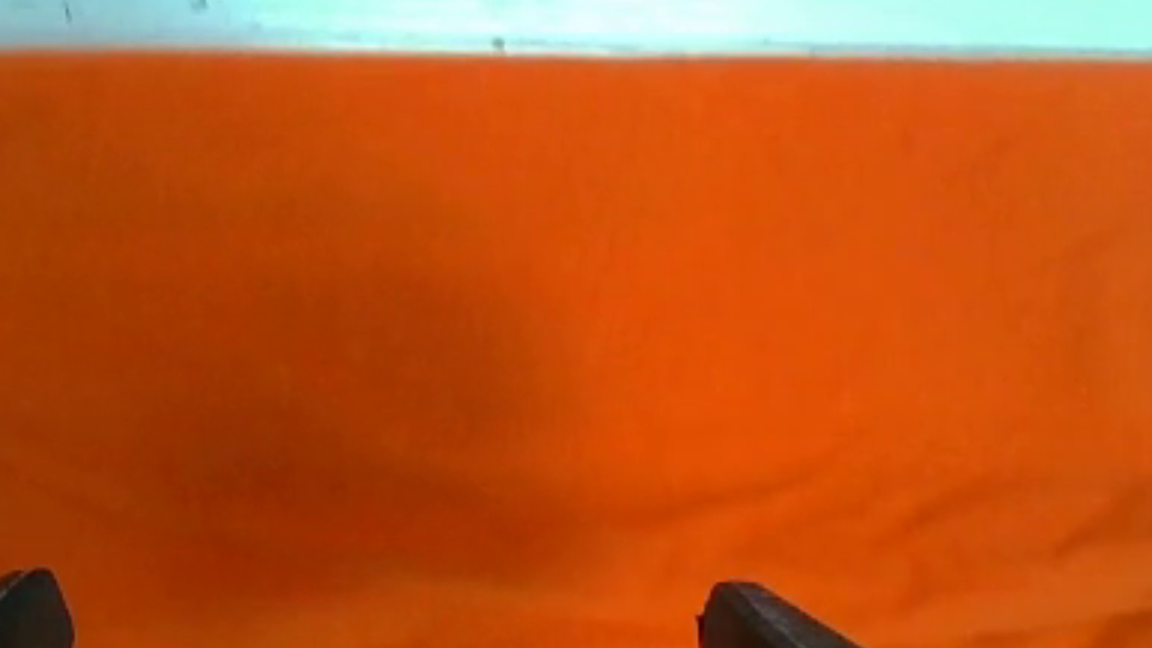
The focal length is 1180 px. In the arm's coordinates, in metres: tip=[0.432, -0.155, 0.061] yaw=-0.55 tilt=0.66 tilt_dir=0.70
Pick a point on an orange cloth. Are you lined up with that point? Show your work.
Orange cloth: pixel (386, 386)
Where the gripper would land if lowered vertically: (329, 516)
Error right in the image ≈ 0.009 m
Error up in the image ≈ 0.020 m
Image right, in the arm's axes = (cos(yaw), sin(yaw)) = (cos(-0.55), sin(-0.55)) = (0.853, -0.523)
Image up, in the arm's axes = (-sin(yaw), cos(yaw)) = (0.523, 0.853)
Move = error right × image right + error up × image up = 0.009 × (0.853, -0.523) + 0.020 × (0.523, 0.853) = (0.018, 0.012) m
Goal = tip + move = (0.432, -0.155) + (0.018, 0.012) = (0.450, -0.143) m
Distance to move = √(0.018² + 0.012²) = 0.022 m
Lined up (within 0.02 m)? 0.022 ≥ 0.02, so no
